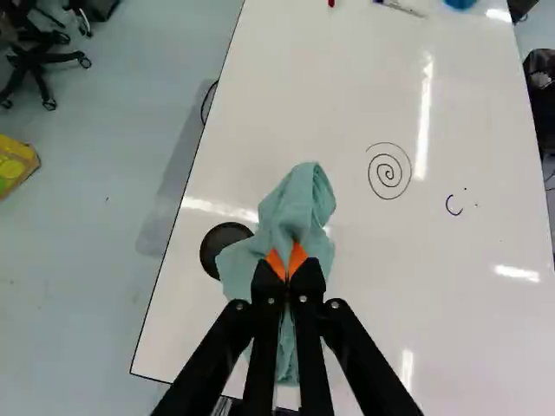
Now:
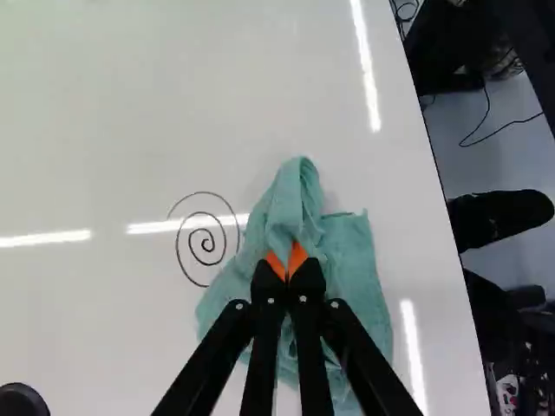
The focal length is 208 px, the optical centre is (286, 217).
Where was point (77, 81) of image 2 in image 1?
[320, 56]
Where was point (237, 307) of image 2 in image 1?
on the gripper
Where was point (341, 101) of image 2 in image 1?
[487, 117]
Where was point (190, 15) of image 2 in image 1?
[397, 40]
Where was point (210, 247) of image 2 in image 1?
[390, 176]
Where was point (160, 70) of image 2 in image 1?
[374, 66]
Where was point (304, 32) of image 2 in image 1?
[468, 71]
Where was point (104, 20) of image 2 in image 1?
[341, 25]
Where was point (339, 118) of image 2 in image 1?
[484, 126]
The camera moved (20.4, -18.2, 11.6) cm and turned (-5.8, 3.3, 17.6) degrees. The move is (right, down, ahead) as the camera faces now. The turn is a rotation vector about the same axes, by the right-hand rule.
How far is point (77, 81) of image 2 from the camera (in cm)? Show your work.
Same point in image 1: (320, 56)
Lens distortion: too large to triangulate
Depth by eye ≈ 25.1 cm
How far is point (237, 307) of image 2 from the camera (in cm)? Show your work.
Same point in image 1: it moves with the camera, so can't triangulate
Depth by eye ≈ 12.3 cm
